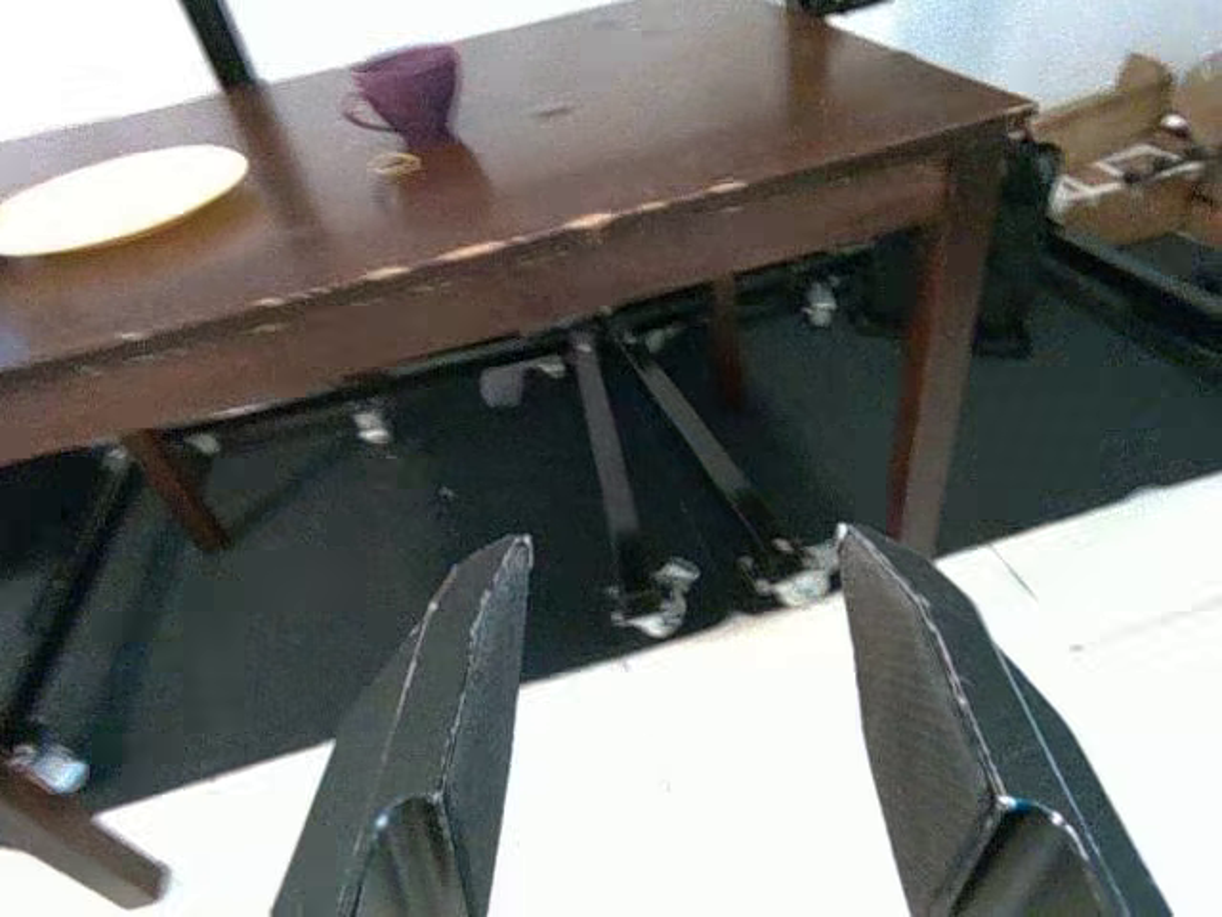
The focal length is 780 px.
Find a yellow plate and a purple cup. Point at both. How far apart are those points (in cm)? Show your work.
Yellow plate: at (155, 195), depth ~ 66.2 cm
Purple cup: at (409, 85), depth ~ 63.3 cm
Difference across the image ~ 24.1 cm
Depth difference = 66.2 - 63.3 = 2.9 cm
Straight-line distance = sqrt(difference across the image**2 + depth difference**2) = sqrt(24.1**2 + 2.9**2) = 24.3 cm
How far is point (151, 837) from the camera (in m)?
0.92
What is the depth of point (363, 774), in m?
0.07
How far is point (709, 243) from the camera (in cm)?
51.3
